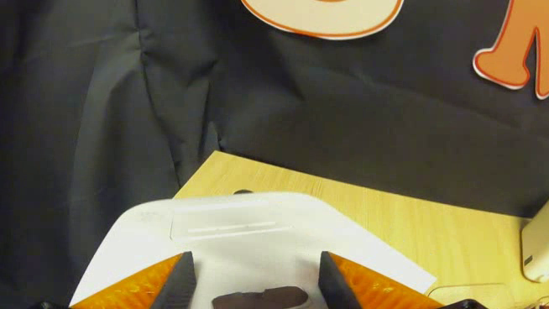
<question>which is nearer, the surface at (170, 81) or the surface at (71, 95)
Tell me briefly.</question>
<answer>Looks like the surface at (71, 95).</answer>
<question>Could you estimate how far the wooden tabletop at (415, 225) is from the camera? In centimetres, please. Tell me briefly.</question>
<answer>Approximately 54.2 cm.</answer>
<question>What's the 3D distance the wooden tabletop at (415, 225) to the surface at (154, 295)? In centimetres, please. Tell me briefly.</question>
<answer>59.5 cm or so.</answer>
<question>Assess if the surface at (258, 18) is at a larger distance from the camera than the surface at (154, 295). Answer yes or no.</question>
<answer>yes</answer>
